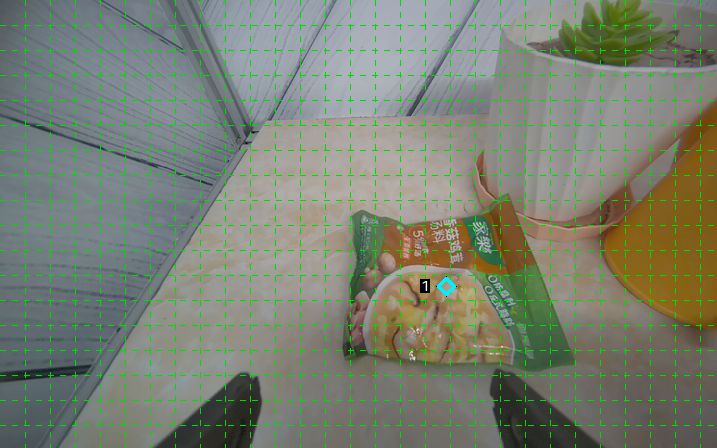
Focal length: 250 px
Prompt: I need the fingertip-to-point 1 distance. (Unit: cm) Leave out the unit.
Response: 10.9

